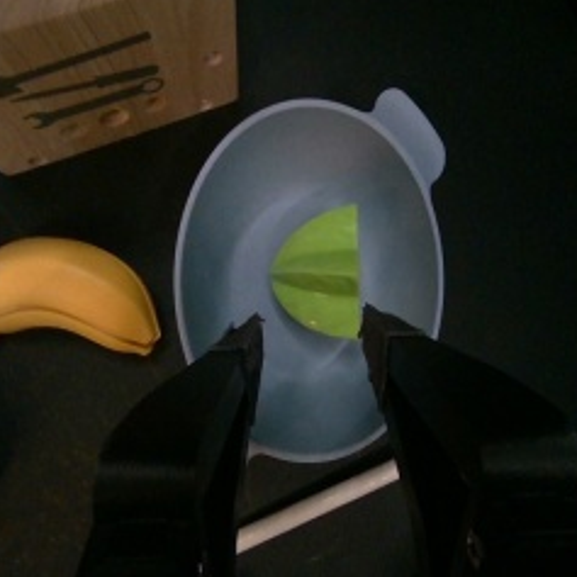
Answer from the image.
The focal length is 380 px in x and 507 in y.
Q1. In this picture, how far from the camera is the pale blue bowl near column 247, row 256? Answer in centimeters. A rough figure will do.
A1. The pale blue bowl near column 247, row 256 sits about 21 centimeters away.

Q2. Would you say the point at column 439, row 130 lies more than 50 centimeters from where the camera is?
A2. No.

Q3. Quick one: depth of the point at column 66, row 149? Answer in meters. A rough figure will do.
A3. I'd say 0.20 meters.

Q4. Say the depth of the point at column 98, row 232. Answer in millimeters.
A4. Somewhere near 208 millimeters.

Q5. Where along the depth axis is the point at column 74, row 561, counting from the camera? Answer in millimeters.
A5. The camera is 197 millimeters from the point at column 74, row 561.

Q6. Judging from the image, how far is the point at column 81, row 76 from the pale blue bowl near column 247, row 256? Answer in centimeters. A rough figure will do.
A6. Close to 10 centimeters.

